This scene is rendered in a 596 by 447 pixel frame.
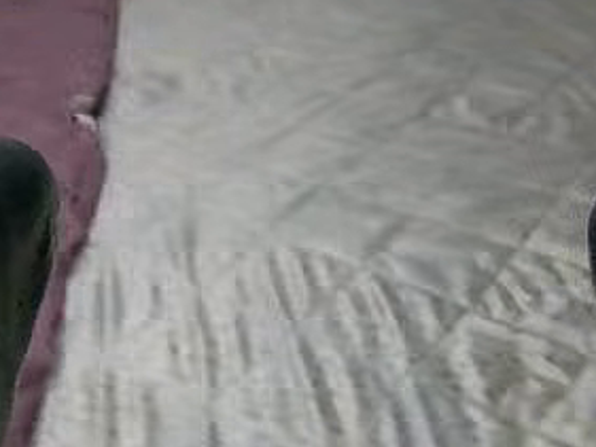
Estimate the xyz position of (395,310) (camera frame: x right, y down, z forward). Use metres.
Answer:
(0.074, 0.065, 0.670)

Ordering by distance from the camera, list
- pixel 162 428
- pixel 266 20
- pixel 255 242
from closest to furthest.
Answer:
pixel 162 428
pixel 255 242
pixel 266 20

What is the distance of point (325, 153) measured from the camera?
2.840ft

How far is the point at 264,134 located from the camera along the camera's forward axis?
35.48 inches

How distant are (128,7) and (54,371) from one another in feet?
2.408

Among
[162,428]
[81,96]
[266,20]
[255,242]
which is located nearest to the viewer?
[162,428]

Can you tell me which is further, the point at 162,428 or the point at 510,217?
the point at 510,217

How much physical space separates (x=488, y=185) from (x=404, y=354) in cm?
24.7

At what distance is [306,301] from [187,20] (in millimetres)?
625

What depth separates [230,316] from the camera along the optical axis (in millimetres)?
666

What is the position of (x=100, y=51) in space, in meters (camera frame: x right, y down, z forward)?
(-0.245, -0.213, 1.040)

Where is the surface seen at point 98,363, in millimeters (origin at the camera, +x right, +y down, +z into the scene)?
(-145, 100, 627)

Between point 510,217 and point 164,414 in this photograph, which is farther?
point 510,217

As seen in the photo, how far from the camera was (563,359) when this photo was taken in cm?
62.2

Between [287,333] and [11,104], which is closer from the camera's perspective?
[287,333]

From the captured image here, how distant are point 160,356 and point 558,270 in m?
0.325

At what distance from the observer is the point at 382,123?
913 millimetres

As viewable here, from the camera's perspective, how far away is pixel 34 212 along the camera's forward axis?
0.095 metres

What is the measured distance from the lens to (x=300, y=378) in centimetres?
61.3

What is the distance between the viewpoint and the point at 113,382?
61.2cm

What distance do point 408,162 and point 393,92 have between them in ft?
0.501

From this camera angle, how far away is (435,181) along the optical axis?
2.692ft

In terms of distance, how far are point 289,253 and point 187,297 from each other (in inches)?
3.85
